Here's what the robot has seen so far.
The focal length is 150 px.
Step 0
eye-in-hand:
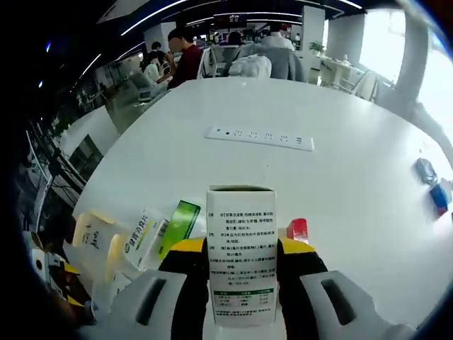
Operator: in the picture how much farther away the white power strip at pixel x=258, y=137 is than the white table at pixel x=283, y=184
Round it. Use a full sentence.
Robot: The distance from the camera to the white power strip at pixel x=258, y=137 exceeds that to the white table at pixel x=283, y=184 by 10 cm.
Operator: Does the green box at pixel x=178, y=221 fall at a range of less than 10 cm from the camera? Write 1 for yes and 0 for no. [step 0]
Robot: 0
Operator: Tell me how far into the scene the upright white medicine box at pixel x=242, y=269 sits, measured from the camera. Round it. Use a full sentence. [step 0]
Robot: The depth of the upright white medicine box at pixel x=242, y=269 is 9 cm.
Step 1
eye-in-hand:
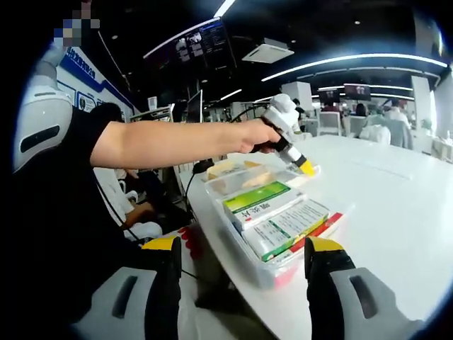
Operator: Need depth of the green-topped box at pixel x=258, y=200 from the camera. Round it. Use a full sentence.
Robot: The depth of the green-topped box at pixel x=258, y=200 is 24 cm.
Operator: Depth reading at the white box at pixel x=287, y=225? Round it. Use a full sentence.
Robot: Measured from the camera, the white box at pixel x=287, y=225 is 18 cm away.
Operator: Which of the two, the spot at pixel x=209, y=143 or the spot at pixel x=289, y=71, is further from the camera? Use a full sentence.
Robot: Depth comparison of the spot at pixel x=209, y=143 and the spot at pixel x=289, y=71: the farther is the spot at pixel x=289, y=71.
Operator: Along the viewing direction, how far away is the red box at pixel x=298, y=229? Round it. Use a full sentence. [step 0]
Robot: The red box at pixel x=298, y=229 is at a depth of 21 cm.
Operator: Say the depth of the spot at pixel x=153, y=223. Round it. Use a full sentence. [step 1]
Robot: The camera's distance to the spot at pixel x=153, y=223 comes out to 44 cm.
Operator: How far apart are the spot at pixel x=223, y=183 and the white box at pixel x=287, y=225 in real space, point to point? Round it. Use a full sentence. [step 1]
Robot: The white box at pixel x=287, y=225 lies at a distance from the spot at pixel x=223, y=183 of about 25 cm.
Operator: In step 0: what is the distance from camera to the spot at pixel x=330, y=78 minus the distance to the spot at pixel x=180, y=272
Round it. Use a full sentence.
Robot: The front-to-back separation from the spot at pixel x=180, y=272 back to the spot at pixel x=330, y=78 is 207 cm.
